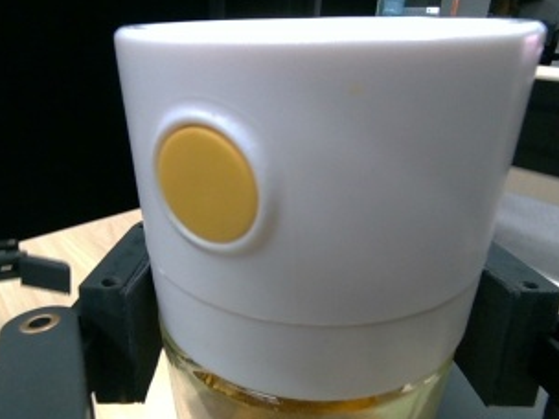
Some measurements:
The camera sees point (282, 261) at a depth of 5.5 centimeters.
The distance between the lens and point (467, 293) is 7.0 centimeters.
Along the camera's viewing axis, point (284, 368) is 6.2 centimeters out.
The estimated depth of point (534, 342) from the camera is 7.6 centimeters.
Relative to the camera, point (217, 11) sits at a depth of 139.6 centimeters.
